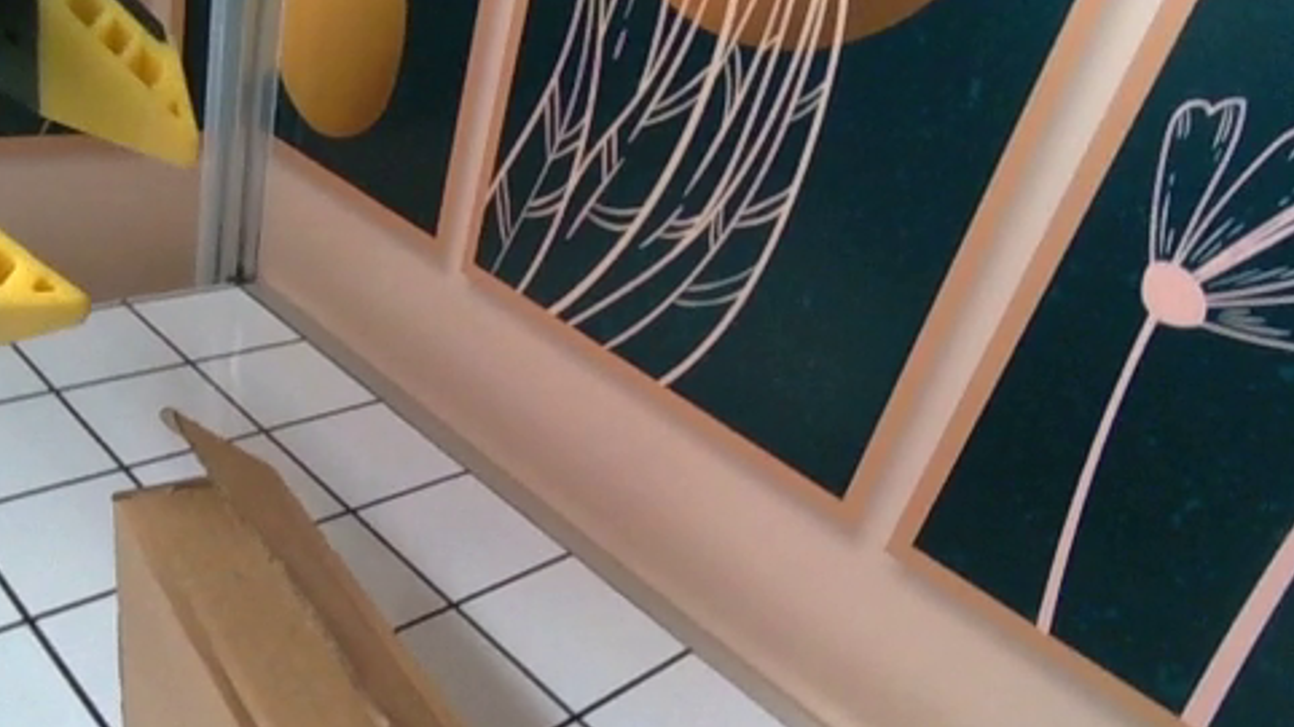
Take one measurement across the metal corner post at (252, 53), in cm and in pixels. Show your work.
True size ≈ 5.4 cm
Endpoints: (209, 51), (278, 55)
Apparent size = √((278 - 209)² + (55 - 51)²) = 69 px
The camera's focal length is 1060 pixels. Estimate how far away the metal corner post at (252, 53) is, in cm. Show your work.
Distance = focal length · true size / apparent size = 1060 · 5.4 / 69 = 83.0 cm
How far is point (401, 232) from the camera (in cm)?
78.1
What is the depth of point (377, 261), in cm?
81.0
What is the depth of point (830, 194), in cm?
53.0
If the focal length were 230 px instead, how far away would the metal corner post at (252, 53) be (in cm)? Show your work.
Distance = focal length · true size / apparent size = 230 · 5.4 / 69 = 18.0 cm
